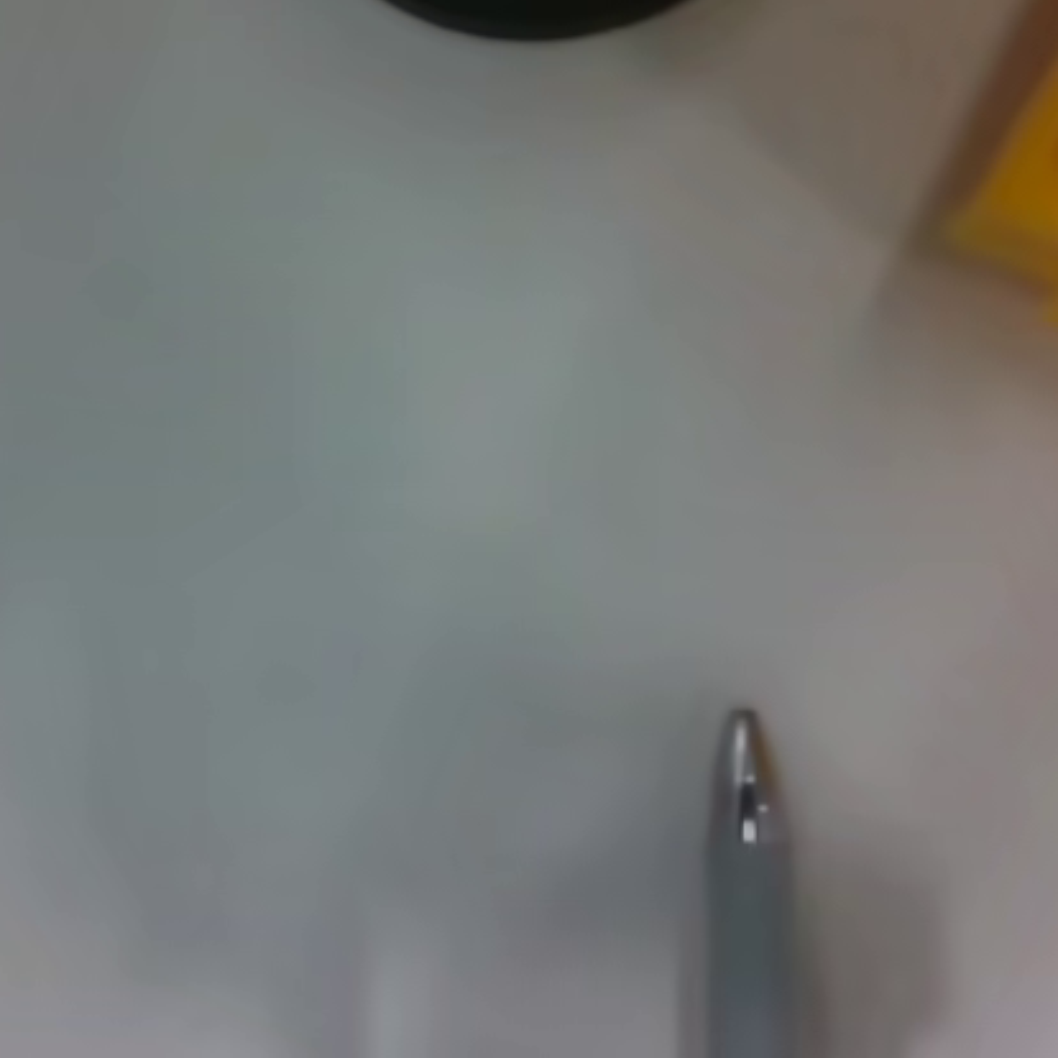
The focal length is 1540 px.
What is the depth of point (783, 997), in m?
0.200
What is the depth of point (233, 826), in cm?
21.6
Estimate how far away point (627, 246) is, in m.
0.216
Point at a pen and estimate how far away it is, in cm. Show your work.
Location: (750, 969)
Opposite edges: (706, 884), (790, 884)
Size in pixels = 790 − 706 = 84 px
Physical size ≈ 1.1 cm
Distance from the camera = focal length × physical size ÷ size in pixels = 1540 × 1.1 ÷ 84 = 20.2 cm
